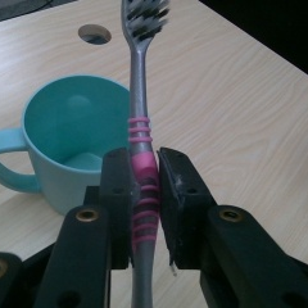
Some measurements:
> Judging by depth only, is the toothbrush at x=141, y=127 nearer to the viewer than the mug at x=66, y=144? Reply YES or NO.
YES
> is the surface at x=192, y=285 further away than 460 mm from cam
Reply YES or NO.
NO
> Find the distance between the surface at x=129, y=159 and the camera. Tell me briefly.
About 97 mm from the camera.
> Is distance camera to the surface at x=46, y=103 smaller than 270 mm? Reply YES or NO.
YES
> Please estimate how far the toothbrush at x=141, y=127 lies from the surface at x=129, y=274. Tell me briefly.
Roughly 170 mm in a straight line.
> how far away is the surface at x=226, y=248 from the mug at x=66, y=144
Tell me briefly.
Looks like 218 mm.
